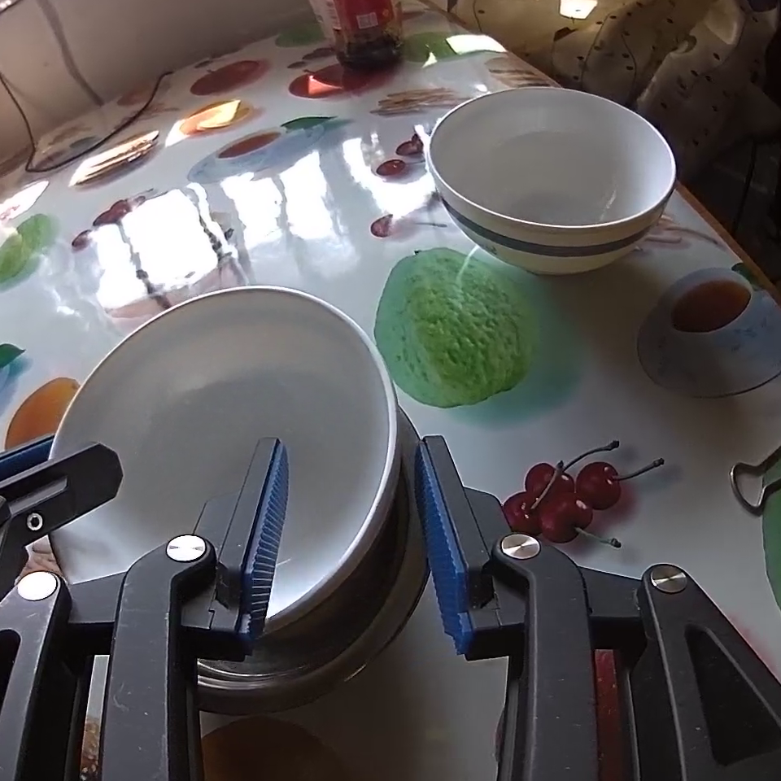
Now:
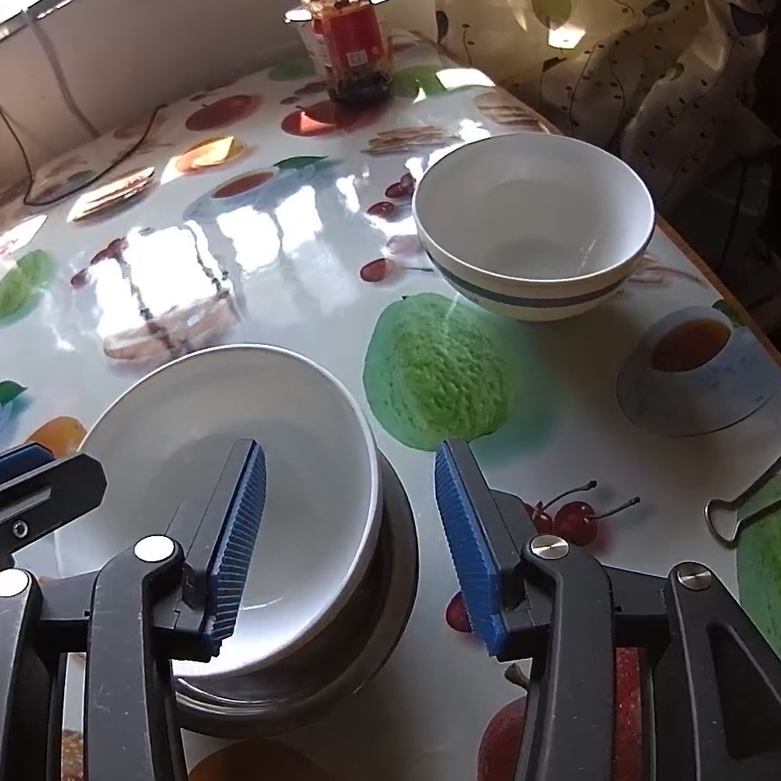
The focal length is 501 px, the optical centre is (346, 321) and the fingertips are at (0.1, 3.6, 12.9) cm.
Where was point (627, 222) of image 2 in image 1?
[647, 174]
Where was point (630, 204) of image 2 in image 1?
[650, 156]
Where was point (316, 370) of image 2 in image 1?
[331, 313]
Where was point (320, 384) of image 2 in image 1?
[334, 331]
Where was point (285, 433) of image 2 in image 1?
[295, 381]
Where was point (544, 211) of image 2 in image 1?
[561, 164]
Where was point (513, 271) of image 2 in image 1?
[533, 217]
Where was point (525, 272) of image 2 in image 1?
[545, 218]
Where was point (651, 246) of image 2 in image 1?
[669, 206]
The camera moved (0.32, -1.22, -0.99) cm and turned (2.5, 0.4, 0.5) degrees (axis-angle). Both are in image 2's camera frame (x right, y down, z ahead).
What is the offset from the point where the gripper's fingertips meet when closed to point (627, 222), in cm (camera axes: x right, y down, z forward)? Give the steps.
Same point in image 1: (647, 174)
Lens distortion: too large to triangulate
Depth by eye ≈ 19.9 cm
Right of the camera ≈ 12.8 cm
Down from the camera ≈ -4.5 cm
Offset = (right, down, depth) − fingertips = (12.8, -4.5, 19.9) − (0.1, 3.6, 12.9) = (12.7, -8.1, 7.0) cm
Between the fingers? no
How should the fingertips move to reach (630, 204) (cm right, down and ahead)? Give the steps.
Same point in image 1: (650, 156)
Lens distortion: too large to triangulate
Depth by eye ≈ 20.0 cm
Right of the camera ≈ 13.2 cm
Down from the camera ≈ -5.4 cm
Offset = (right, down, depth) − fingertips = (13.2, -5.4, 20.0) − (0.1, 3.6, 12.9) = (13.1, -9.0, 7.1) cm
Between the fingers? no
